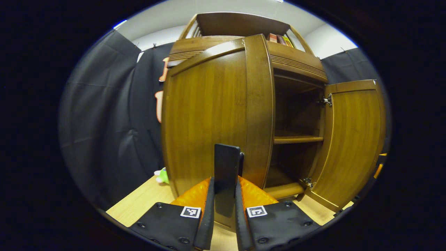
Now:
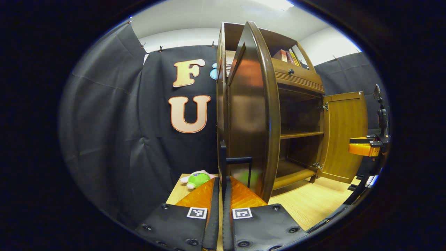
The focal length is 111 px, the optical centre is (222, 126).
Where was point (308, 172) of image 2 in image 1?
[296, 188]
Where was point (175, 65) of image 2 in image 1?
[164, 60]
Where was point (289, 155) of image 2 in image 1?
[281, 161]
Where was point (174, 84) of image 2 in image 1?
[160, 79]
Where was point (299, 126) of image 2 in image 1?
[295, 125]
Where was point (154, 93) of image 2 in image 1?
[144, 88]
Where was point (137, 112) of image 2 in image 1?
[128, 106]
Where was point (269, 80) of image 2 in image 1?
moved
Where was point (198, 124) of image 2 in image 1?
hidden
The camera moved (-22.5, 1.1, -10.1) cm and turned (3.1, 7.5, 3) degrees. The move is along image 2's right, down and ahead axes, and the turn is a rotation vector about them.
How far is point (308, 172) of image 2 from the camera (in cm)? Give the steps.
In image 1: (296, 188)
Lens distortion: too large to triangulate
Depth ~ 47.1 cm
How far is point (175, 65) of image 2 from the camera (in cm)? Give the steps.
In image 1: (164, 60)
Lens distortion: too large to triangulate
Depth ~ 78.3 cm
